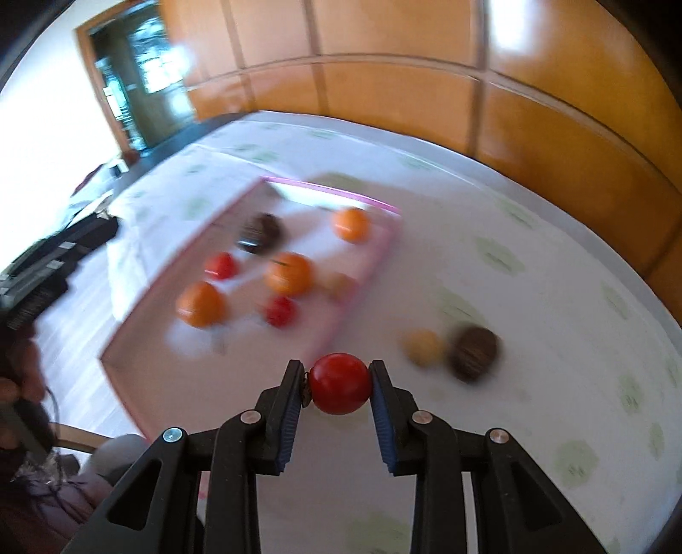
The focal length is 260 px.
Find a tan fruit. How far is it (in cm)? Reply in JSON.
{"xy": [422, 346], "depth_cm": 17.2}
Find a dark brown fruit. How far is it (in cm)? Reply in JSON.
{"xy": [475, 352], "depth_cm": 16.2}
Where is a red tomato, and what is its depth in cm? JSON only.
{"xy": [340, 377], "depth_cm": 10.3}
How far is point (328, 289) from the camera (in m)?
0.207
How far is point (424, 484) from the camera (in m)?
0.053
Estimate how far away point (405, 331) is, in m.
0.202
